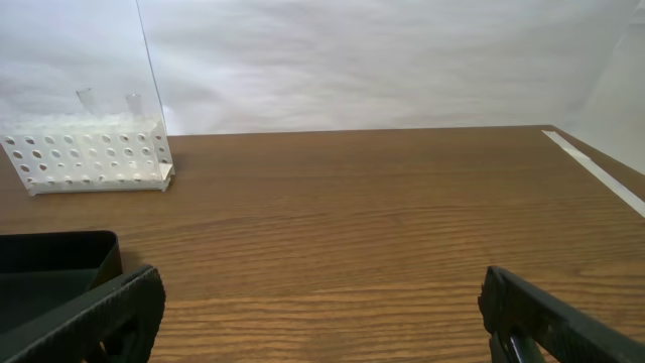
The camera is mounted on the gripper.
quick q: the rack at (91, 159) under 0.3 m from the cam? Return JSON. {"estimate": false}
Quick one: depth of the pale strip at (595, 172) (m)? Return JSON. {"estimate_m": 0.525}
Give the depth of the white wall at (383, 61) relative to the camera. Measure in m. Return JSON. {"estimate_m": 0.583}
How far off is the point at (283, 231) from whoever took this picture (m)? Return JSON. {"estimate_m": 0.388}
Assess if the point at (252, 122) is at a larger distance from the camera than the point at (208, 201). Return JSON. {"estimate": true}
camera to the point at (76, 189) distance pls
Measure in m. Return JSON. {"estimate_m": 0.443}
Check which of the point at (315, 171) and the point at (271, 216) is farther from the camera. Return JSON. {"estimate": "point at (315, 171)"}
Say how far the rack at (91, 159) is from the pale strip at (595, 172). Measure in m. Return JSON. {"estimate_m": 0.748}
